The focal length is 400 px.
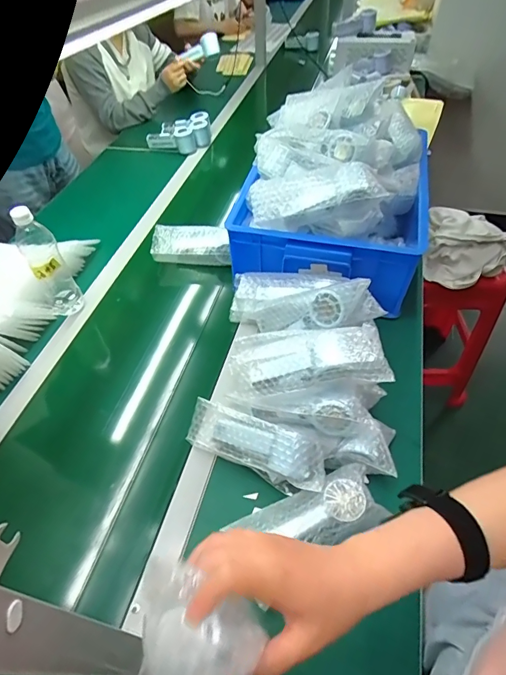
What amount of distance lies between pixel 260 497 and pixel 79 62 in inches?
55.87

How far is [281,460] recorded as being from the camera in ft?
1.737

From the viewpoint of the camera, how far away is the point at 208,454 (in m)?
0.606

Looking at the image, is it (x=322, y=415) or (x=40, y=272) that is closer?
(x=322, y=415)

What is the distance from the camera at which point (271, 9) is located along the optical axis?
1.752 metres

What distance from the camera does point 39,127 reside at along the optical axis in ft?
3.675

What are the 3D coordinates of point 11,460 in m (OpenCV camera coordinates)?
(-0.448, 0.230, 0.732)

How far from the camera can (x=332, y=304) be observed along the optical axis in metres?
0.598

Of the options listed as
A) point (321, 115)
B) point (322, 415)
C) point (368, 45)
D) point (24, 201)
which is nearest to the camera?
point (322, 415)

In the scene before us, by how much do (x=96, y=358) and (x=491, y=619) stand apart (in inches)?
34.00

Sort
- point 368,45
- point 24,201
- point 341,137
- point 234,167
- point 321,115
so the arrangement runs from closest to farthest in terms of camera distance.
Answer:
point 341,137 < point 321,115 < point 24,201 < point 368,45 < point 234,167

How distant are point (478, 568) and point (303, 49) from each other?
77.41 inches

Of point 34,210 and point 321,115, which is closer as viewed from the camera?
point 321,115

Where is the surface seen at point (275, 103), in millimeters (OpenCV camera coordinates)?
(110, -1125, 2001)

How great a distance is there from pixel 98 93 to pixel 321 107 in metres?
0.892

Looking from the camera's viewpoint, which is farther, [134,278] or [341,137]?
[134,278]

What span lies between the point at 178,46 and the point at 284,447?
2.164 meters

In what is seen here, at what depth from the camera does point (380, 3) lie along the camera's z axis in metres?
1.931

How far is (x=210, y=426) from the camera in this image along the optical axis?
58.6 centimetres

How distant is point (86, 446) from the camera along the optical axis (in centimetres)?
90.3

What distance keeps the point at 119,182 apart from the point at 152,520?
111.5 cm

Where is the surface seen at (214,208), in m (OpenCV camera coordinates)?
(-0.157, -0.521, 1.660)

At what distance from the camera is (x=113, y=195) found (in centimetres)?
134.8
